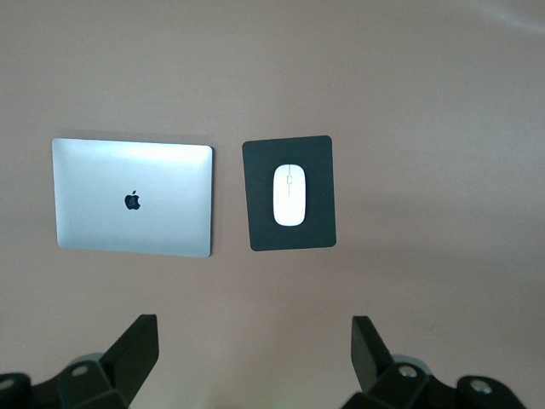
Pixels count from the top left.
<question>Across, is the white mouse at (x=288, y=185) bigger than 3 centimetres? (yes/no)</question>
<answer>yes</answer>
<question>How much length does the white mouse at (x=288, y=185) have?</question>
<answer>It measures roughly 11.2 centimetres.</answer>
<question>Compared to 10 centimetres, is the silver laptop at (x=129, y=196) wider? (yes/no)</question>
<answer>yes</answer>
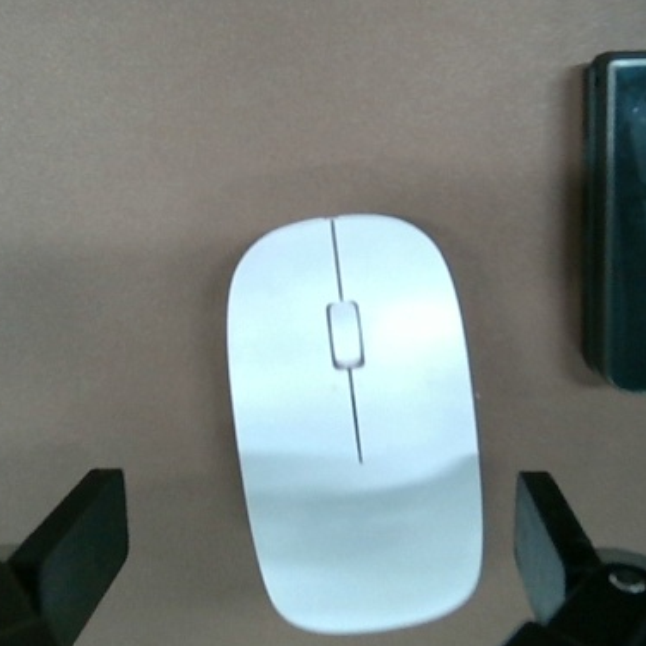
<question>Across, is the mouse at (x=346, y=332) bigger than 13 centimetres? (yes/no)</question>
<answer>no</answer>
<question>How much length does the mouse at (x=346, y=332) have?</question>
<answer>It measures roughly 10.5 centimetres.</answer>
